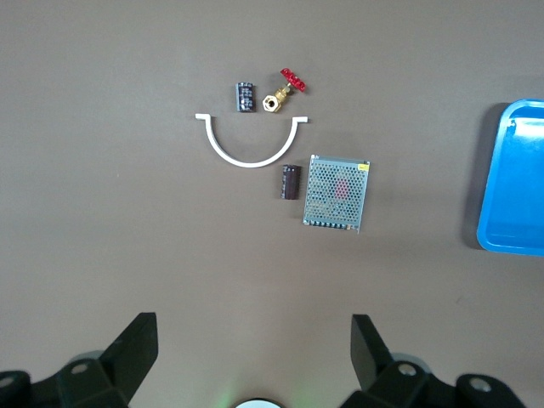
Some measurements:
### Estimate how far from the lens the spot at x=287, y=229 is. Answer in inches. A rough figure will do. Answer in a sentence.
From where the picture was taken, the spot at x=287, y=229 is about 25 inches away.

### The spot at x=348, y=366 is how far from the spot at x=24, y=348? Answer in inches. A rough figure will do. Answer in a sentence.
The actual distance between the spot at x=24, y=348 and the spot at x=348, y=366 is close to 28 inches.

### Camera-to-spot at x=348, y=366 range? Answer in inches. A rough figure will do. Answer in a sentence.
The camera sees the spot at x=348, y=366 at a depth of 27 inches.

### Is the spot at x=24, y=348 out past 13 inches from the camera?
Yep.

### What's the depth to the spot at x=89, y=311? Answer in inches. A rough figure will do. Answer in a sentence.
Relative to the camera, the spot at x=89, y=311 sits at a depth of 27 inches.

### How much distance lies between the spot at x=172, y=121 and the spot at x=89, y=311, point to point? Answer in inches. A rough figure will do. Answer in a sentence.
A straight line from the spot at x=172, y=121 to the spot at x=89, y=311 would be 17 inches long.

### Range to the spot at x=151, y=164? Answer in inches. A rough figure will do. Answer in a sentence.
From the look of it, the spot at x=151, y=164 is 25 inches from the camera.

